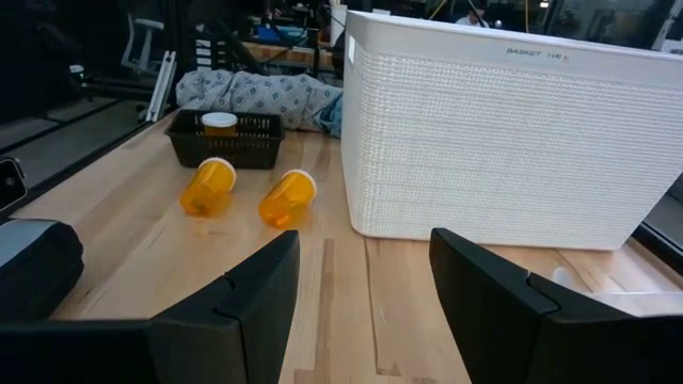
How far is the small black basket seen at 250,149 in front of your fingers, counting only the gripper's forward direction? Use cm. 37.4
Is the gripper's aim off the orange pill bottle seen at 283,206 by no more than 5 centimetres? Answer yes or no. No
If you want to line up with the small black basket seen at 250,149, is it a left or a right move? left
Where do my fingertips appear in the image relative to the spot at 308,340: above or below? Above
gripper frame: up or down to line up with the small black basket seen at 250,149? down
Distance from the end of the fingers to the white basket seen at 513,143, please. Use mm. 273
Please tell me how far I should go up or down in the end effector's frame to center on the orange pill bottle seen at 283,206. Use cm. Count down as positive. 9.1
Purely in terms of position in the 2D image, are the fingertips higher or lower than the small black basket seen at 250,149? Lower
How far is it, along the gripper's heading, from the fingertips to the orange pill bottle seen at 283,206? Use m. 0.252
